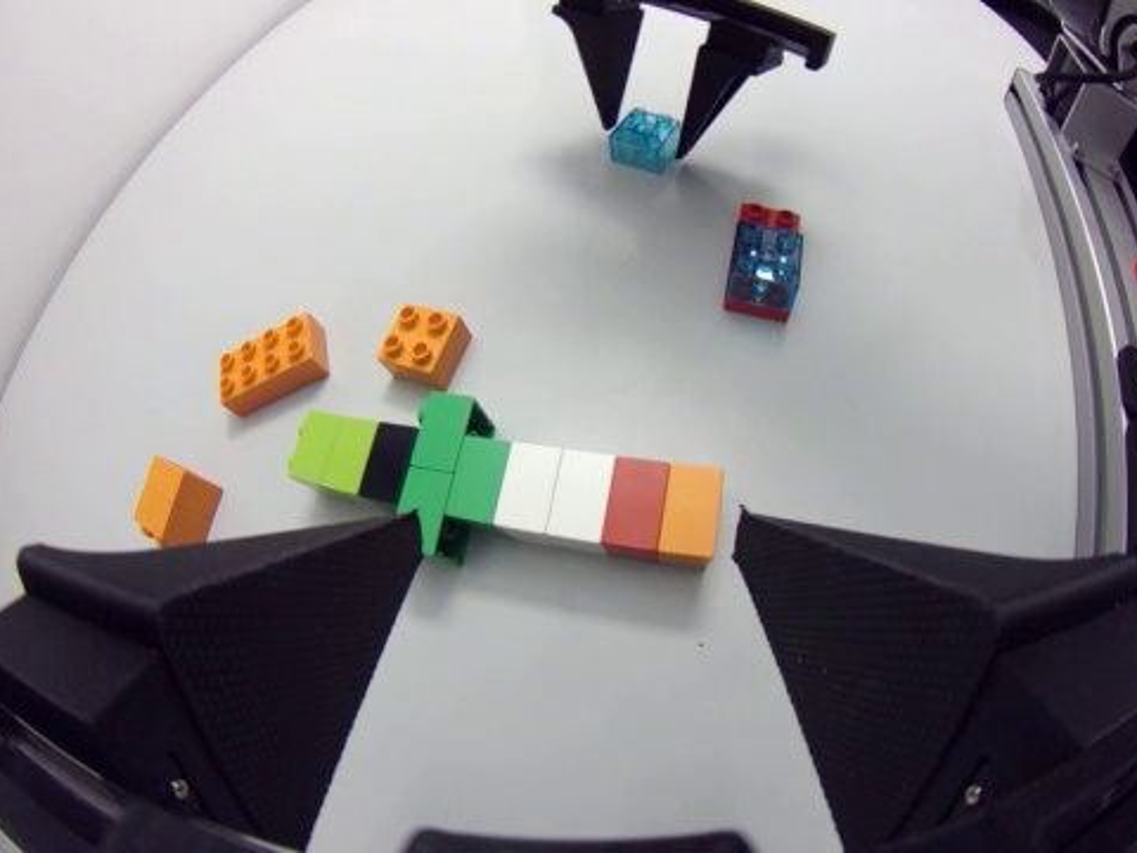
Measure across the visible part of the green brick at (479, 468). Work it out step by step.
Actual size ≈ 3.0 cm
Edges: (468, 519), (486, 439)
Size in pixels = √((486 − 468)² + (519 − 439)²) = 82 px
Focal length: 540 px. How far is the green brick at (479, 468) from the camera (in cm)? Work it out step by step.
Depth = focal length × actual size / size in pixels = 540 × 3.0 / 82 = 19.8 cm
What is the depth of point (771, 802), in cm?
14.7
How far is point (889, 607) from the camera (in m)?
0.059
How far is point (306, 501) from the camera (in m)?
0.230
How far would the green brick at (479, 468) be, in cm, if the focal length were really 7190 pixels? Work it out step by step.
Depth = focal length × actual size / size in pixels = 7190 × 3.0 / 82 = 263.0 cm
